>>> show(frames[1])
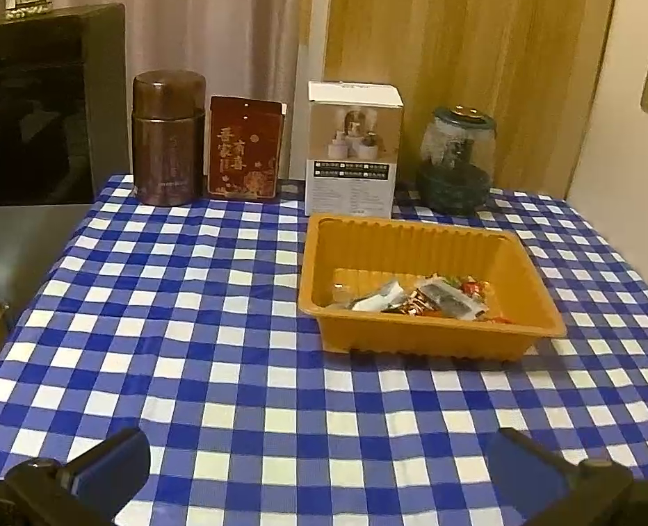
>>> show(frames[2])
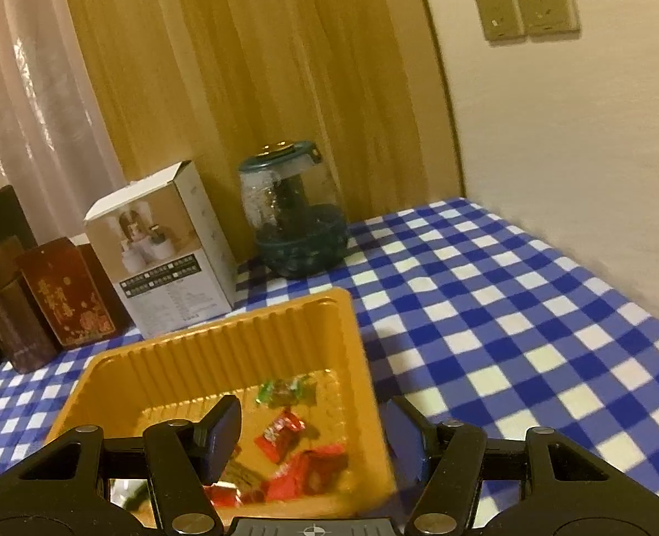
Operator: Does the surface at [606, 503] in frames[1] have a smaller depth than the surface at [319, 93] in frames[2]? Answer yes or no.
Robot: Yes
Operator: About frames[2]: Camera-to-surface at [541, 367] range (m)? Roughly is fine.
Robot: 0.30
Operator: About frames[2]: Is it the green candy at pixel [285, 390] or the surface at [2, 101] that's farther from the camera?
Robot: surface at [2, 101]
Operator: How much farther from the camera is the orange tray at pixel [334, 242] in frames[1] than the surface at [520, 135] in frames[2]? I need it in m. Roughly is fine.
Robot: 0.20
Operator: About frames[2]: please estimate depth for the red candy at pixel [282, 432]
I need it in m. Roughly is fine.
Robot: 0.29
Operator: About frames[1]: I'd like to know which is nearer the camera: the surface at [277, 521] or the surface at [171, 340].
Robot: surface at [277, 521]
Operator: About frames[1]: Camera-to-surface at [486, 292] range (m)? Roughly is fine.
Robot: 0.66
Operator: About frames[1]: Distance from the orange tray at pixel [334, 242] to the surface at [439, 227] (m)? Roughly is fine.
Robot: 0.14
